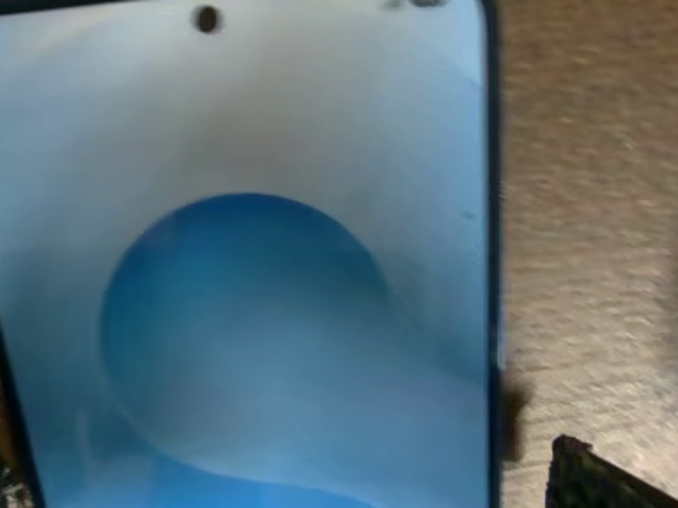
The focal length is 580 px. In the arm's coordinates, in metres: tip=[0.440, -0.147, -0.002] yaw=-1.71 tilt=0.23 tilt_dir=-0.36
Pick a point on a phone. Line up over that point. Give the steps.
Phone: pixel (220, 135)
Where the gripper would land: (280, 473)
Gap right in the image ≈ -0.009 m
Gap up in the image ≈ 0.054 m
Image right, in the arm's axes = (cos(yaw), sin(yaw)) = (cos(-1.71), sin(-1.71)) = (-0.139, -0.990)
Image up, in the arm's axes = (-sin(yaw), cos(yaw)) = (0.990, -0.139)
Move = gap right × image right + gap up × image up = -0.009 × (-0.139, -0.990) + 0.054 × (0.990, -0.139) = (0.055, 0.001) m
Target = tip + move = (0.440, -0.147) + (0.055, 0.001) = (0.495, -0.146) m
Distance to move = √(0.055² + 0.001²) = 0.055 m
Already lined up (within 0.02 m)? 0.055 ≥ 0.02, so no
